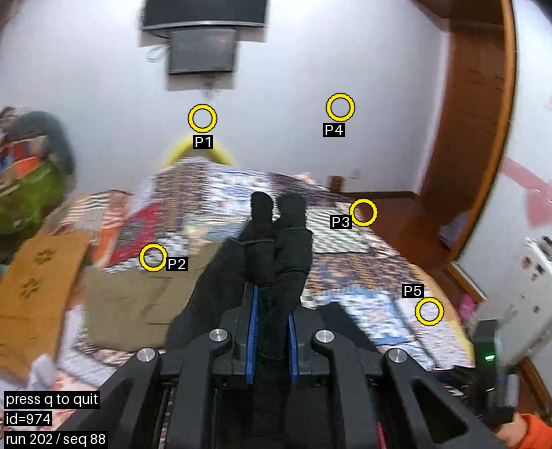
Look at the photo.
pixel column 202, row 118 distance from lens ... 1323 mm
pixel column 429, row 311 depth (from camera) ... 389 mm
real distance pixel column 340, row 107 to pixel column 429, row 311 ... 1555 mm
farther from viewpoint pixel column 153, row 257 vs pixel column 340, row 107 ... pixel column 340, row 107
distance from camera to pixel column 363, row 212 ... 1871 mm
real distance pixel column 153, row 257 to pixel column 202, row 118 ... 1139 mm
